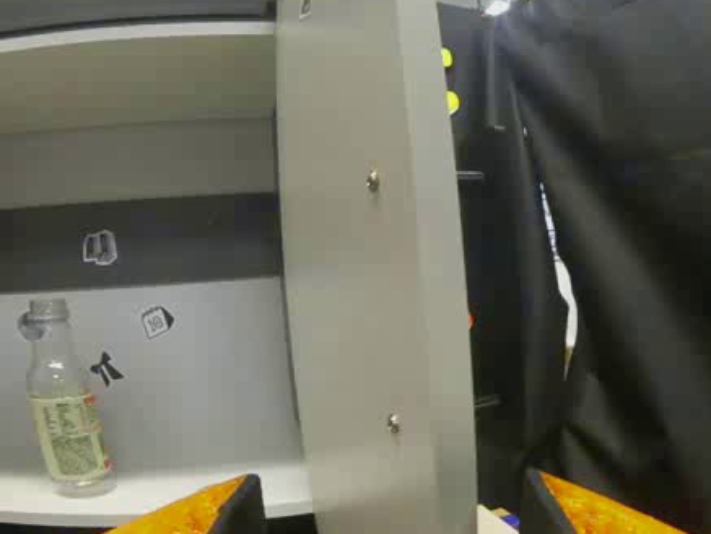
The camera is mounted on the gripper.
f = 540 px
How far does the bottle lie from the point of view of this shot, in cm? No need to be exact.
The depth of the bottle is 40 centimetres.
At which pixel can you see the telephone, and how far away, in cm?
No telephone in view, so I can't say.
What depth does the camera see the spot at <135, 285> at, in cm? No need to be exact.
The distance between the lens and the spot at <135, 285> is 65 centimetres.
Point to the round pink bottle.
I don't see the round pink bottle anywhere in the frame.
